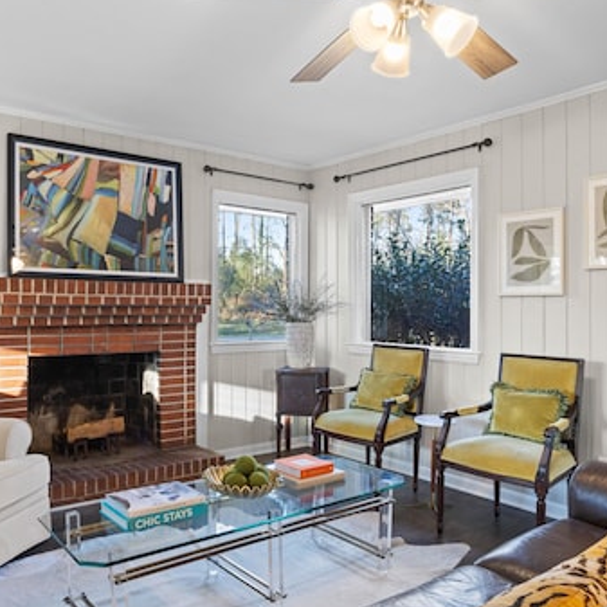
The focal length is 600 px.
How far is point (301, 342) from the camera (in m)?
4.793
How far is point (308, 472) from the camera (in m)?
2.828
